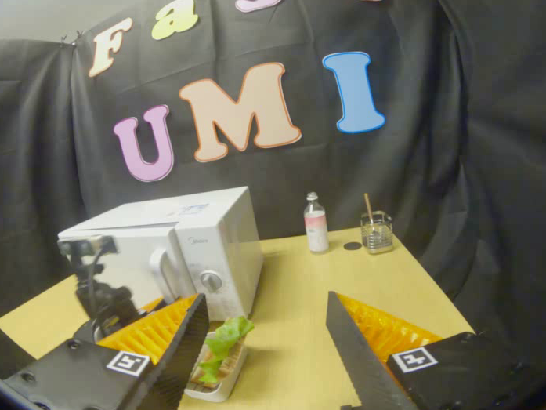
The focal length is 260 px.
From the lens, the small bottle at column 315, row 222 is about 665 mm away.
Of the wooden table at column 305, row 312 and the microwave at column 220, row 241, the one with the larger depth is the wooden table.
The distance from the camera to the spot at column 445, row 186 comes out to 728 mm.
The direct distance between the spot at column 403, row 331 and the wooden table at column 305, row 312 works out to 385 mm.
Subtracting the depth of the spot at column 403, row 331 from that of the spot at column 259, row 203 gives 730 mm.
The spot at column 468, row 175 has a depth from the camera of 688 mm.
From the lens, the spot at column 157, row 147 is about 817 mm away.
